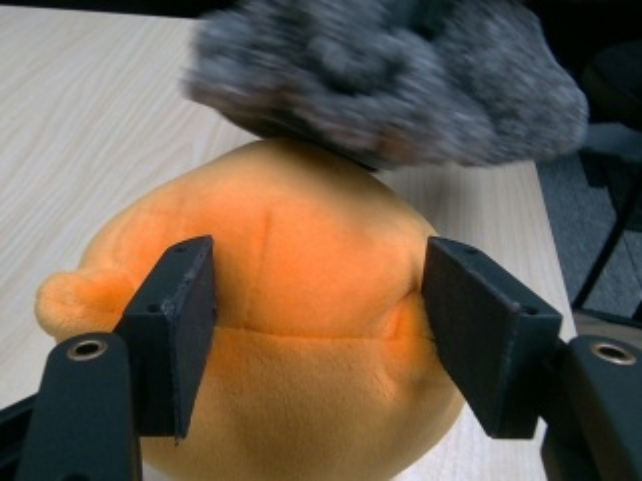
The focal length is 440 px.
[request] Please report the distance between the lens and pixel x=602, y=227. A rough figure will do.
[reply] about 122 centimetres
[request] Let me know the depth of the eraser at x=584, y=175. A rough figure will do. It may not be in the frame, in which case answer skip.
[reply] skip
[request] Compute the depth of pixel x=245, y=419 in camera coordinates. A rough figure will do.
[reply] about 9 centimetres
